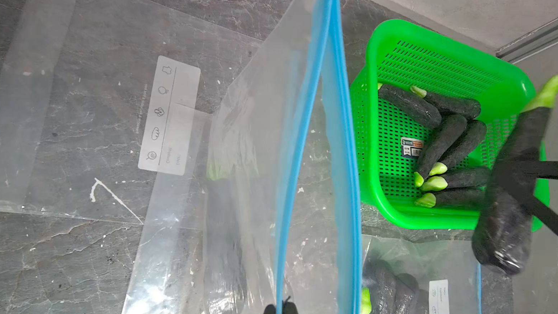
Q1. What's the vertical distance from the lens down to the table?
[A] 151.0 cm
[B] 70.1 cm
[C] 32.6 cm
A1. [C]

